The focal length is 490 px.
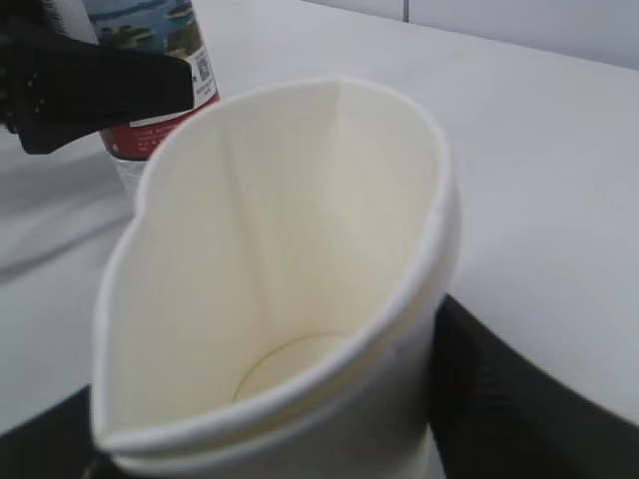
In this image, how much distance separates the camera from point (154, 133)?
237 mm

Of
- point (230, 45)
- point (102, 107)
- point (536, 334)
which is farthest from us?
point (230, 45)

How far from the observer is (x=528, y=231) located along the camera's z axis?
0.226m

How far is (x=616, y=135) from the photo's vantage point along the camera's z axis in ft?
0.922

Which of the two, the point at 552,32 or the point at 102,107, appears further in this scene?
the point at 552,32

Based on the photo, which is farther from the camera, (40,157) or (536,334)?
(40,157)

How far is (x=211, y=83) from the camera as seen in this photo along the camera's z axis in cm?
25.4

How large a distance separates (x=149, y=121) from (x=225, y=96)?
0.588ft

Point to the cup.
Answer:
(289, 258)

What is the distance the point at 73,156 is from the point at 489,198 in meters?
0.283

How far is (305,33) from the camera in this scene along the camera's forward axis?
1.673 feet

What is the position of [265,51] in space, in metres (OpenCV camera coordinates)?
(-0.056, -0.167, 0.483)

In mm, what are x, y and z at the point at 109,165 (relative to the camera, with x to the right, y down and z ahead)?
(-143, -38, 333)

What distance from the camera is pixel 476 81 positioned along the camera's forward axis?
36.3 cm

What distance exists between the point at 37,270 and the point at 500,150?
0.258m

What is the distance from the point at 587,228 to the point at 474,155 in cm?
8.0

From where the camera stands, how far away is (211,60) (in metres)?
0.482

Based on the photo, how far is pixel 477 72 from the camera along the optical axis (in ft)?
1.234
